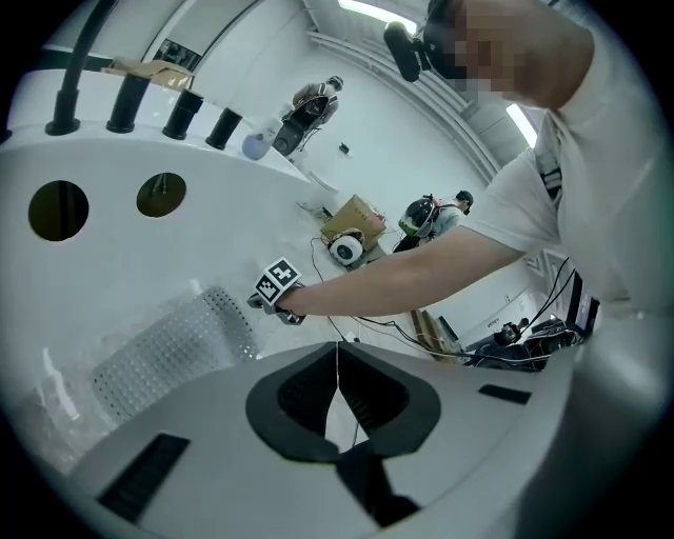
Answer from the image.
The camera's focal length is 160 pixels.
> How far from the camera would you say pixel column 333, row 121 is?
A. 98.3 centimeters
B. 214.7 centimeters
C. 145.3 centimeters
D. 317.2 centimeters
B. 214.7 centimeters
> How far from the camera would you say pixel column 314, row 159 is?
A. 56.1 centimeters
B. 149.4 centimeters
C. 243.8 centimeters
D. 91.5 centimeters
C. 243.8 centimeters
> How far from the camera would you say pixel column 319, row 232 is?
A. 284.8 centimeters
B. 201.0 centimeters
B. 201.0 centimeters
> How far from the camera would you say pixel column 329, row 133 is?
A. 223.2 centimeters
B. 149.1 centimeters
A. 223.2 centimeters
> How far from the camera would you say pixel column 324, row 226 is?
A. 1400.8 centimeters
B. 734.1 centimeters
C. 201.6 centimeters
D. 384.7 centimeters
C. 201.6 centimeters
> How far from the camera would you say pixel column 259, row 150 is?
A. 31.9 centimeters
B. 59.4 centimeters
A. 31.9 centimeters
